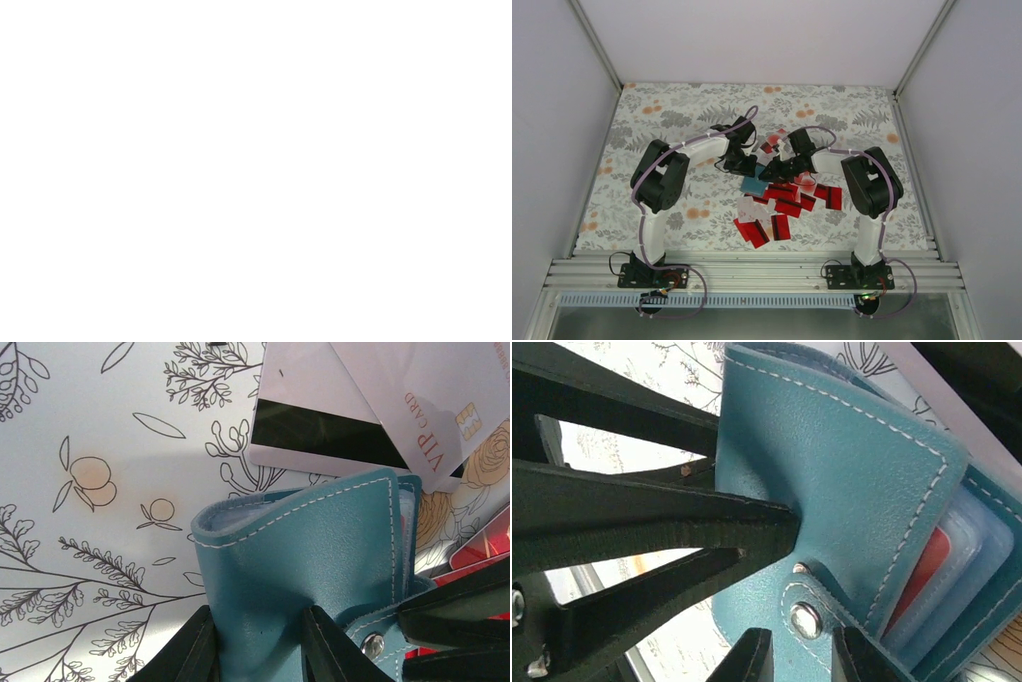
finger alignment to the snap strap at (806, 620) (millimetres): left 1, then up 2
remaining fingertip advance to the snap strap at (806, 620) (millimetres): 7
